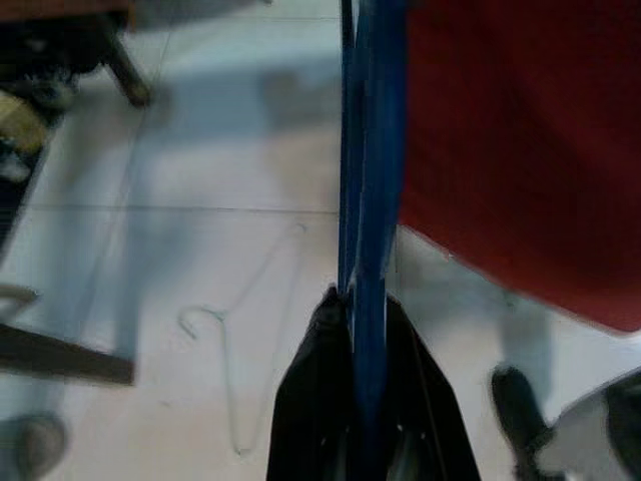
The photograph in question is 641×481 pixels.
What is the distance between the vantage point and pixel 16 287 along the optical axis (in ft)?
2.31

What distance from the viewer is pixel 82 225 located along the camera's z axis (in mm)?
803

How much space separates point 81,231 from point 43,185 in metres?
0.15

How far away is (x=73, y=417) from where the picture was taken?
64.9 cm

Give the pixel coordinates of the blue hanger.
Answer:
(369, 179)

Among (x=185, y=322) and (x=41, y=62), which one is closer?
(x=185, y=322)

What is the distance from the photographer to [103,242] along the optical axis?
78.6 centimetres

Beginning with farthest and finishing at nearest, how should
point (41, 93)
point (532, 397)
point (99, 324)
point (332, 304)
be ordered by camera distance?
point (41, 93) → point (99, 324) → point (532, 397) → point (332, 304)

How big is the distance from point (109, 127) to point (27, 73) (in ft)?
0.57

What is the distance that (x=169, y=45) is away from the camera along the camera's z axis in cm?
96.9

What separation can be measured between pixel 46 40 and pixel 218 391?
2.462 ft

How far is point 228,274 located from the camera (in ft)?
2.43

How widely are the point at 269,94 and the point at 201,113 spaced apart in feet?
0.51

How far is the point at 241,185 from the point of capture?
0.82 meters

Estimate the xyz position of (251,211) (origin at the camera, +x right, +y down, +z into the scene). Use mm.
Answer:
(-138, -56, 798)

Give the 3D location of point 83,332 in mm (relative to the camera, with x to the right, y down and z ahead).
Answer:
(-418, 161, 707)

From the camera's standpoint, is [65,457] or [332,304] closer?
[332,304]

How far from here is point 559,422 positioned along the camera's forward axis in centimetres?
48.8
